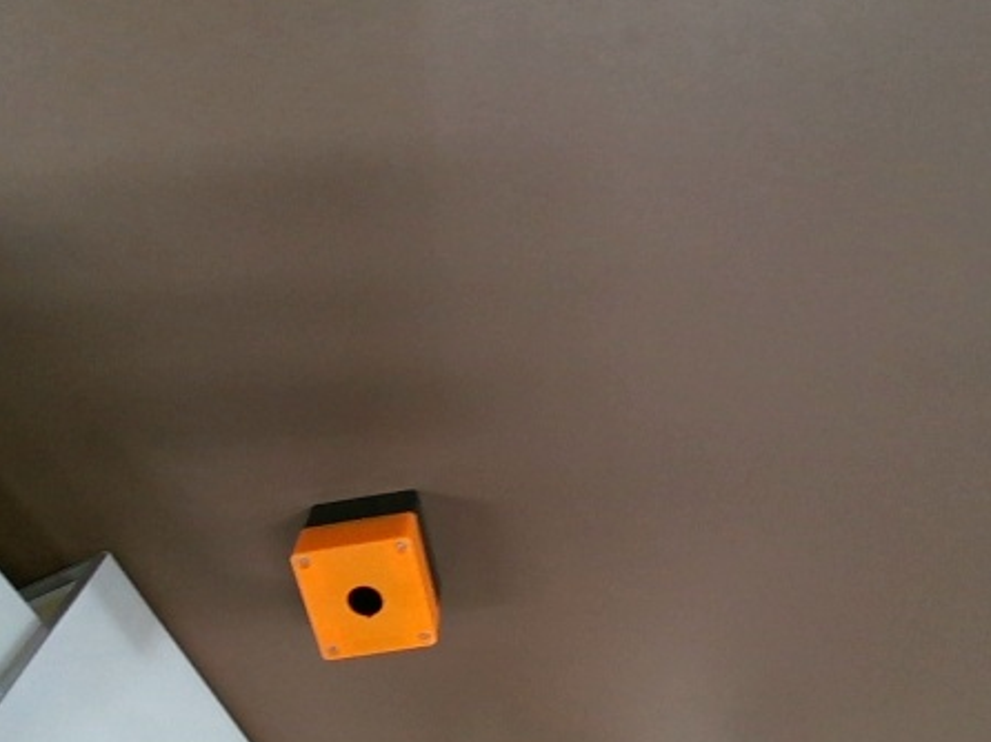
Prompt: What's the orange box at (365,576)'s width? A rough figure will do. Use a full sentence.
Response: The estimated width of the orange box at (365,576) is 8cm.

